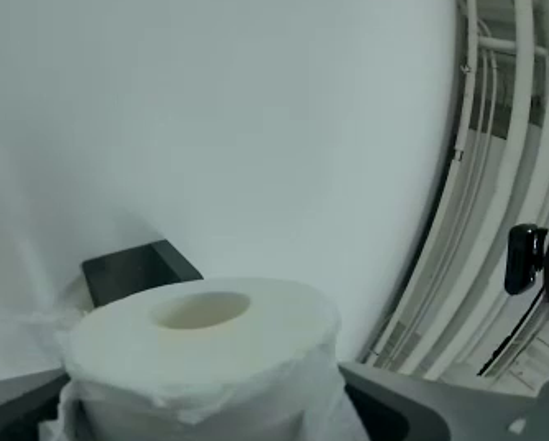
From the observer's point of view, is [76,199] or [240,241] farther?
[240,241]

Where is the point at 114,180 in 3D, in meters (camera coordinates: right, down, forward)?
(-0.164, -0.047, 0.224)

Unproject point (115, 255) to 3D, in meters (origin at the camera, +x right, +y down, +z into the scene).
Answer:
(-0.176, 0.038, 0.238)

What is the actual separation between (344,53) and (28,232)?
560 millimetres

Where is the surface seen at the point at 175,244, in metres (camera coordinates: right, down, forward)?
(-0.129, 0.030, 0.305)

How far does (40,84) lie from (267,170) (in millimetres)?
308

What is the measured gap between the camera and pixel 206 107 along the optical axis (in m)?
0.279

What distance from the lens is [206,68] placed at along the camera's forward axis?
0.262 m

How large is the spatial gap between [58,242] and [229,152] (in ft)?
0.774

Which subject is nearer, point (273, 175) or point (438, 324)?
point (273, 175)

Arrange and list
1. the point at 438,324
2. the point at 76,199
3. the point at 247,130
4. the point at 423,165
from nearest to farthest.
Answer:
1. the point at 76,199
2. the point at 247,130
3. the point at 423,165
4. the point at 438,324

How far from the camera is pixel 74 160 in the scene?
0.188m

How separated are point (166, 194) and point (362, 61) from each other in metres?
0.481

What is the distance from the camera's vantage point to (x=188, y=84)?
0.830ft

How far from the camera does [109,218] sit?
0.756ft

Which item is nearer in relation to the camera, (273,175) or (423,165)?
(273,175)

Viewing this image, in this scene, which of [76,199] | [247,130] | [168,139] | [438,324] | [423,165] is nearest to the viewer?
[76,199]

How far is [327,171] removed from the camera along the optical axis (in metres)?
0.513

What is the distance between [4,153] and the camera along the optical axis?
136 mm

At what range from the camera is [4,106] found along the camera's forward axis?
126 mm

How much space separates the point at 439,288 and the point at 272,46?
67.64 inches

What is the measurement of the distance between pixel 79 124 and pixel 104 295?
17.0cm

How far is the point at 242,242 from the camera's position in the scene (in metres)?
0.402
